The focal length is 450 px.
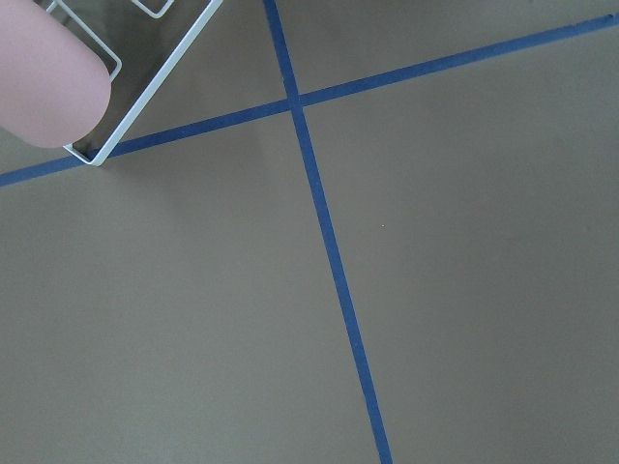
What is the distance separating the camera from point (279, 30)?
1.193 ft

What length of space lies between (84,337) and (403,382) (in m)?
0.268

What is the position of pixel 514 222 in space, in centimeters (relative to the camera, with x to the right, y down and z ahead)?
(16.6, -1.0, 36.7)

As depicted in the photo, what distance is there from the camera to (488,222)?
0.367 meters

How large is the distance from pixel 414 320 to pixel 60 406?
0.304 metres

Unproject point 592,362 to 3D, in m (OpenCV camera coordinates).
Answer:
(0.233, 0.105, 0.370)

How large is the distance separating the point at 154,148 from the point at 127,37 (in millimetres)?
92

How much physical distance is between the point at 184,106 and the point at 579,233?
33.9cm

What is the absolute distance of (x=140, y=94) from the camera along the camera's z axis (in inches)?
14.40

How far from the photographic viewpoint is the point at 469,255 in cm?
36.8

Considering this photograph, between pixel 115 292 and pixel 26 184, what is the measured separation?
0.379ft

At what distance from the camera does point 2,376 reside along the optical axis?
1.232 feet

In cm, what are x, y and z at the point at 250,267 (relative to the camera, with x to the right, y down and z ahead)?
(-4.9, 2.7, 37.0)

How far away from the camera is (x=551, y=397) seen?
37.2 centimetres

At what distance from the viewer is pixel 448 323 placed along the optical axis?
0.370 meters

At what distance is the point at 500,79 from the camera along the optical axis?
0.363m

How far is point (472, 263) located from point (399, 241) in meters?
0.062

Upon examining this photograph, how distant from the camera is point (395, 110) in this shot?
365 mm
